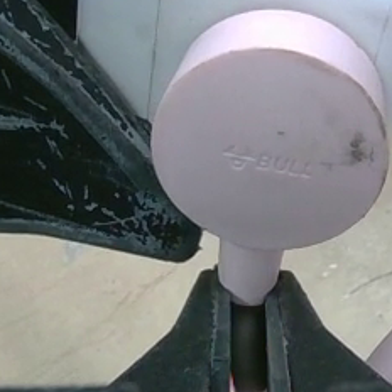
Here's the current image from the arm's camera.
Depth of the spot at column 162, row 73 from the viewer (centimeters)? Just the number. 12.1
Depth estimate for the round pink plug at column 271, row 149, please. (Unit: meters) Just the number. 0.108
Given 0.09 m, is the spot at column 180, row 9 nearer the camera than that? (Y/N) N
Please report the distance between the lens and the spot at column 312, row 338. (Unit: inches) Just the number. 4.1
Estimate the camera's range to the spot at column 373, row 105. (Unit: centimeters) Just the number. 10.2
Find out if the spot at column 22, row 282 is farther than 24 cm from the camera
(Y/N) Y
